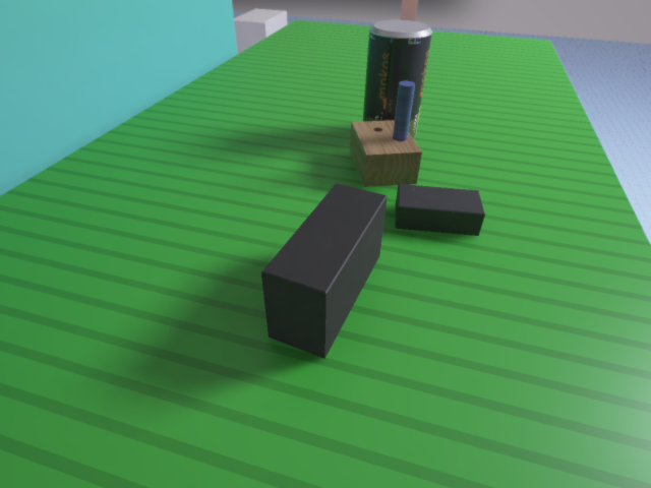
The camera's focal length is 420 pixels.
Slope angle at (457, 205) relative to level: 1°
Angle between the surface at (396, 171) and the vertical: 0°
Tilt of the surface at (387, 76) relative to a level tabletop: 90°
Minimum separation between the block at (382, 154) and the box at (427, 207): 35mm
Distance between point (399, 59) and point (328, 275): 295mm
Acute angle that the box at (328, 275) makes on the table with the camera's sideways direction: 66°
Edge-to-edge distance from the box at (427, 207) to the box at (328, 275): 42mm
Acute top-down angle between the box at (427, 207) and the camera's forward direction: 83°
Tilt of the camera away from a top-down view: 51°
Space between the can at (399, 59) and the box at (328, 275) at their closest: 194mm
